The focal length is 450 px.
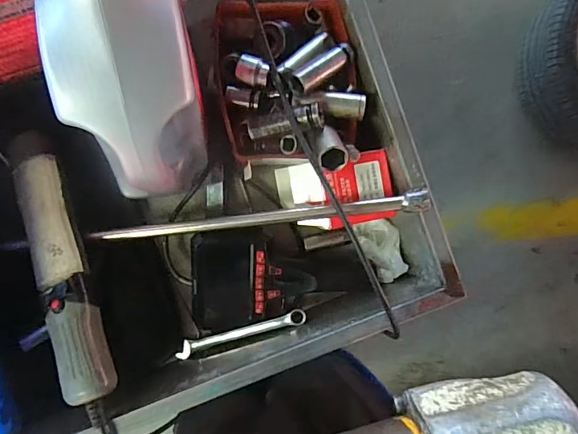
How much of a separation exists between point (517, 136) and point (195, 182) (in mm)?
1412

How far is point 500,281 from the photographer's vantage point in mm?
1651

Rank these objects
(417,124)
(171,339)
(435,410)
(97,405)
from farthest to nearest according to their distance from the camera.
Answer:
(417,124), (171,339), (97,405), (435,410)

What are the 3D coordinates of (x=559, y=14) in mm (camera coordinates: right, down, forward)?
(786, -589, 1342)

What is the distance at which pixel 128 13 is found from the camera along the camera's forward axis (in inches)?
12.89

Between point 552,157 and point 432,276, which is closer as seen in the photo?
point 432,276

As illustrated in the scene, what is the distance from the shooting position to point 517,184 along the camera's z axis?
63.70 inches

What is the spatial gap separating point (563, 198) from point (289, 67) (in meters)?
1.400

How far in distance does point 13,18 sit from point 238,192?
297 mm

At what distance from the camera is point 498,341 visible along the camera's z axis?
160.8 cm

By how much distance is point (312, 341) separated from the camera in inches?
19.34

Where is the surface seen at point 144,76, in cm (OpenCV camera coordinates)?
(-11.0, -10.7, 34.0)

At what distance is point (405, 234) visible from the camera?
1.886 ft

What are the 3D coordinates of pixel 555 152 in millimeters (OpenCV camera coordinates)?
(862, -209, 1488)

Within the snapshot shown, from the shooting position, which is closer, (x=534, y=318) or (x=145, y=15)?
(x=145, y=15)

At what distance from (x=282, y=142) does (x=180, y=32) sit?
180 mm

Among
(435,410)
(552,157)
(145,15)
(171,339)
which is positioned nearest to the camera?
(435,410)

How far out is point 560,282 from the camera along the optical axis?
1567mm

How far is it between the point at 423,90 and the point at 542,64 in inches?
14.78

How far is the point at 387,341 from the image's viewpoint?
153.4 cm

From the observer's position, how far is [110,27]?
322mm

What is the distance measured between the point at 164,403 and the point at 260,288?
0.164m

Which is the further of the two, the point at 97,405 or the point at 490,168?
the point at 490,168
